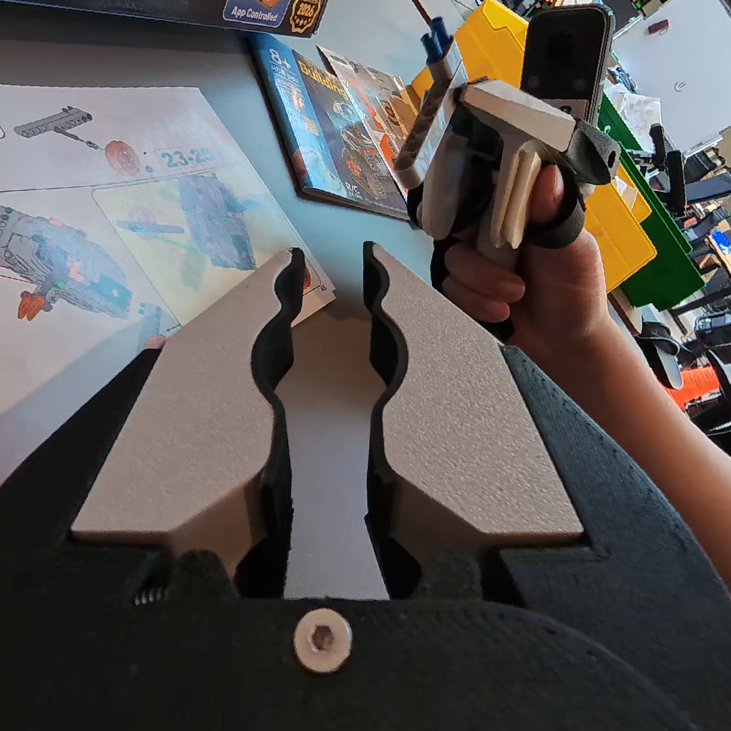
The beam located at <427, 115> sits 15.4 cm from the camera.
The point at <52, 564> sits 6.3 cm from the camera.
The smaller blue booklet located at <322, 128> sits 29.8 cm from the camera.
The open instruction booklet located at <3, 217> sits 13.5 cm from the camera.
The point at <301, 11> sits 26.6 cm from the camera.
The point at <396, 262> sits 12.0 cm from the camera.
